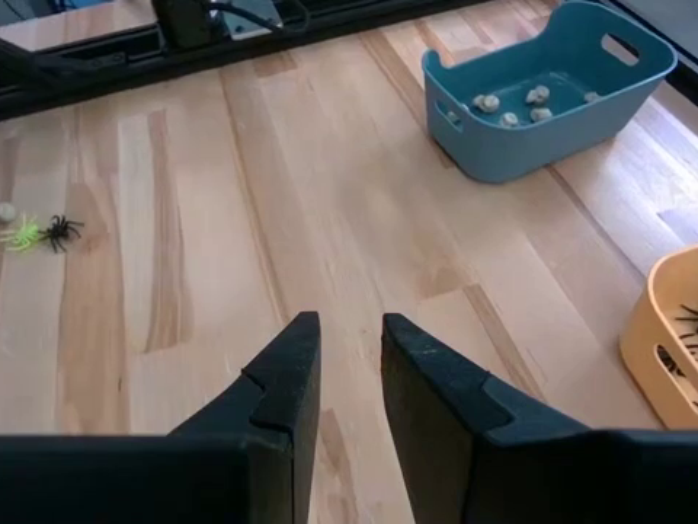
Prompt: Could you check if point (258, 98) is closer to the camera than 10in? Yes or no?
Response: No

Prompt: How far off is point (608, 58) from whoever took this picture in inches? Number only.
Response: 14.4

Prompt: Distance of point (694, 232) from the lens in inches? Number only.
Response: 12.4

Prompt: Which has the lower depth value, point (163, 393) or point (434, 130)?
Response: point (163, 393)

Prompt: Which is further into the scene, point (205, 207) or point (277, 419)?
Response: point (205, 207)

